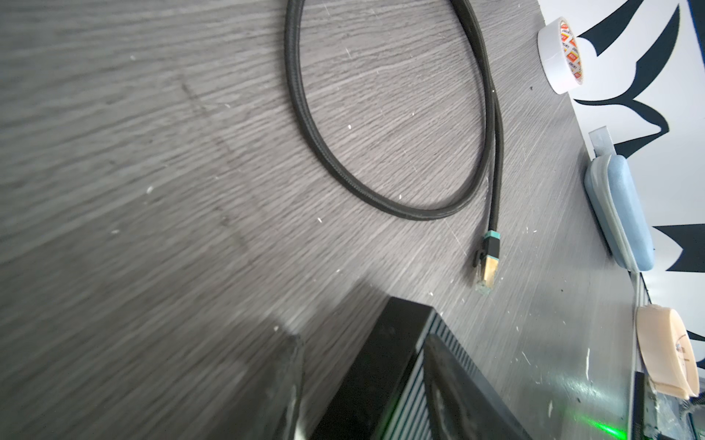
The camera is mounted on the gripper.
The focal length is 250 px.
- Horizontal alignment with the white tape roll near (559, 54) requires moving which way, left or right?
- Hmm, right.
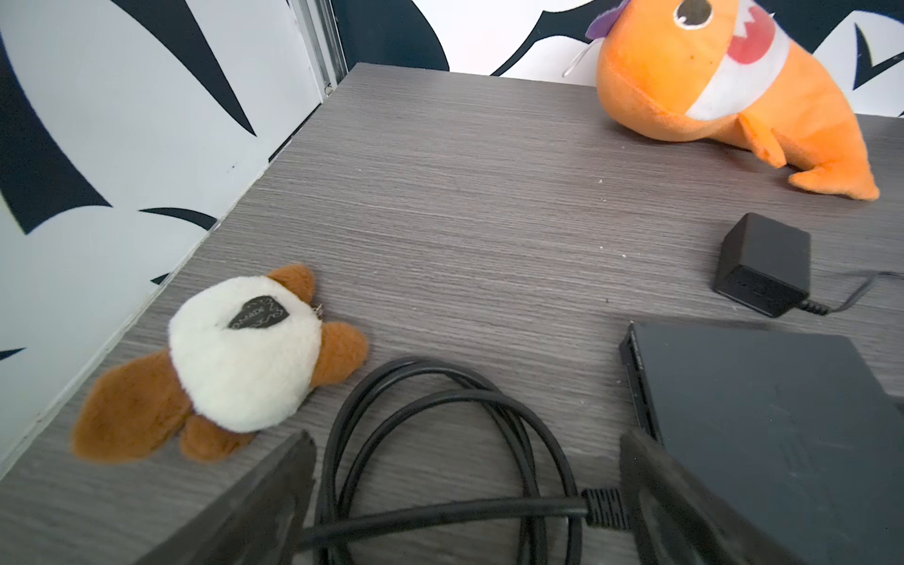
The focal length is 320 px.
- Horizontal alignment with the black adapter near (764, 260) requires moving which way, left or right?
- Hmm, right.
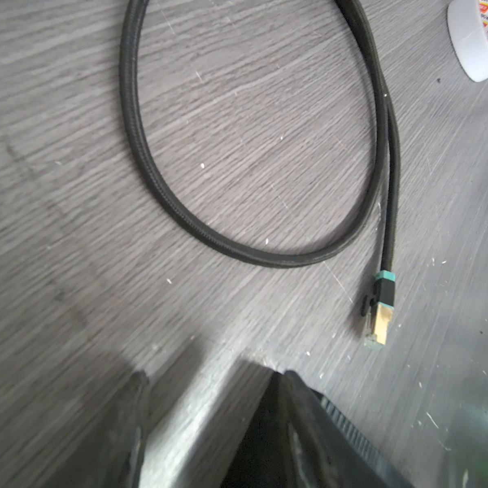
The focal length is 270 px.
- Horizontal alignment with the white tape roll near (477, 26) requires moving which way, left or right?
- Hmm, right.
